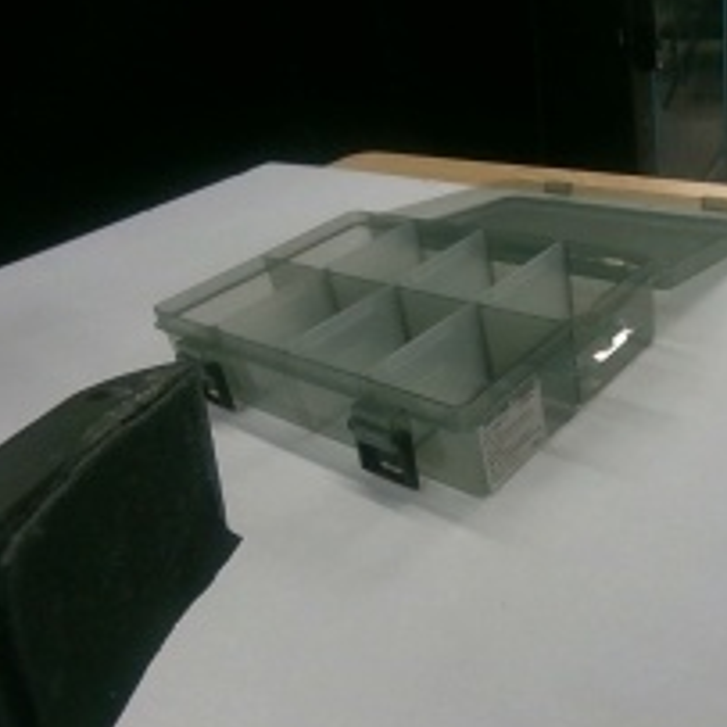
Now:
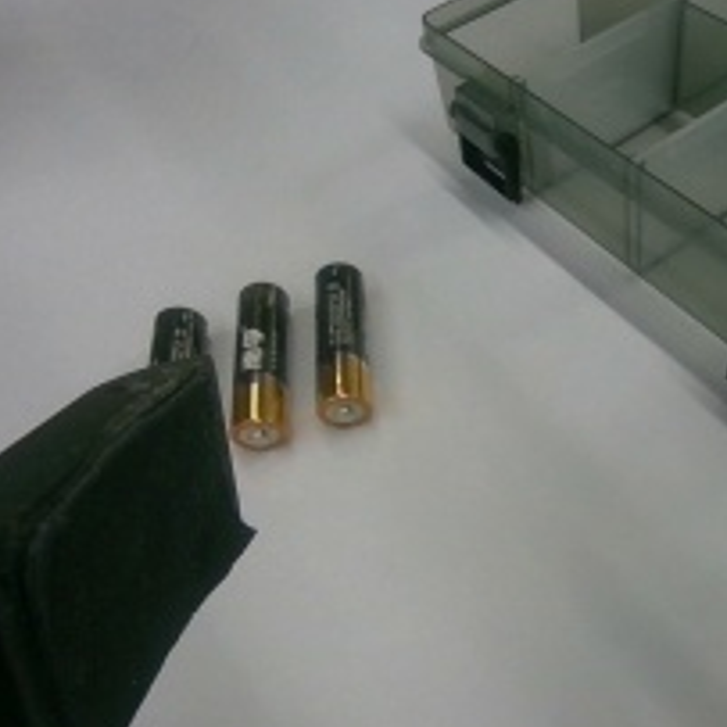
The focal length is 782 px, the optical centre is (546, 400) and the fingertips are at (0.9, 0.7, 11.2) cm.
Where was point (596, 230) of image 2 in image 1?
[287, 414]
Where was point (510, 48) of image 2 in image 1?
[219, 315]
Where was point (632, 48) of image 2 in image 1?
[300, 301]
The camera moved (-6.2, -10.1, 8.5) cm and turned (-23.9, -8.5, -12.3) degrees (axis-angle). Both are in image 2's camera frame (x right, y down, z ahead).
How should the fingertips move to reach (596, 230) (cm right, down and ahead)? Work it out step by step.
Match in image 1: (287, 414)
Lens distortion: small
With the camera's turn undone = (287, 414) rotated by (23.9, 8.5, 12.3) degrees = (433, 30)
Parallax in y = 30 − 230 = -200 px
Pixels from centre = 30 − 400 = -370 px
Depth = (focal length × move down − pixels from centre × move ahead) / parallax = (782 × (-10.1) − (-370) × 8.5) / (-200) = (-7898.2 − (-3145)) / (-200) = -4753.2 / (-200) = 23.8 cm
Right of the camera = (x − centre x) × depth / focal length = (596 − 546) × 23.8 / 782 = 1.5 cm
Down from the camera = (y − centre y) × depth / focal length = (230 − 400) × 23.8 / 782 = -5.2 cm
Offset = (right, down, depth) − fingertips = (1.5, -5.2, 23.8) − (0.9, 0.7, 11.2) = (0.6, -5.9, 12.6) cm
Between the fingers? no
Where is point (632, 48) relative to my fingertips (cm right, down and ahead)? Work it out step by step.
Match in image 1: (300, 301)
Lens distortion: small
With the camera's turn undone = (300, 301) rotated by (23.9, 8.5, 12.3) degrees = (461, -107)
Parallax in x = 461 − 632 = -171 px
Pixels from centre = 461 − 546 = -85 px
Depth = (focal length × move right − pixels from centre × move ahead) / parallax = (782 × (-6.2) − (-85) × 8.5) / (-171) = (-4848.4 − (-722.5)) / (-171) = -4125.9 / (-171) = 24.1 cm
Right of the camera = (x − centre x) × depth / focal length = (632 − 546) × 24.1 / 782 = 2.7 cm
Down from the camera = (y − centre y) × depth / focal length = (48 − 400) × 24.1 / 782 = -10.8 cm
Offset = (right, down, depth) − fingertips = (2.7, -10.8, 24.1) − (0.9, 0.7, 11.2) = (1.8, -11.5, 12.9) cm
Between the fingers? no
